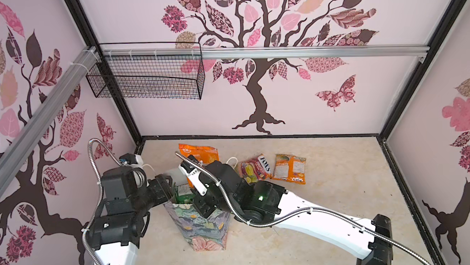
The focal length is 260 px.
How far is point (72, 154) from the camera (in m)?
0.814
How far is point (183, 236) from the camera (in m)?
0.873
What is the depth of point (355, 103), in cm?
117.0
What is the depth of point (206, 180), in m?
0.501
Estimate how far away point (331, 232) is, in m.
0.470
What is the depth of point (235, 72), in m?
1.035
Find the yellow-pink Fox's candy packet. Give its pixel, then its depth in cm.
(255, 169), 106.4 cm
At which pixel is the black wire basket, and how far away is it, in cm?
(136, 69), 96.1 cm
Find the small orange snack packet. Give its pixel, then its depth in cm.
(293, 168), 108.0 cm
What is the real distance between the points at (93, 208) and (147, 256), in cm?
43.5
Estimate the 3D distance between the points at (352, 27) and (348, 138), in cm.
49.6
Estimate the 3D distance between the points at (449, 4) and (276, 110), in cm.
69.1
